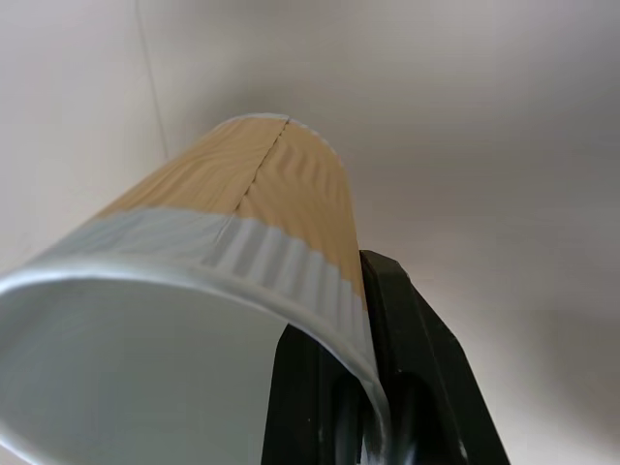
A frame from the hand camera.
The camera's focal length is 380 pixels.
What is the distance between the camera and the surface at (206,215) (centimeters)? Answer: 6 cm
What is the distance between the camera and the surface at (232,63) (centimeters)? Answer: 18 cm
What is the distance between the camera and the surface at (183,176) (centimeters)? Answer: 8 cm
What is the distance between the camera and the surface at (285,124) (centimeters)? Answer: 14 cm
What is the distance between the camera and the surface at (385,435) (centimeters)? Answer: 6 cm
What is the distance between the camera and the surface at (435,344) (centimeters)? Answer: 6 cm
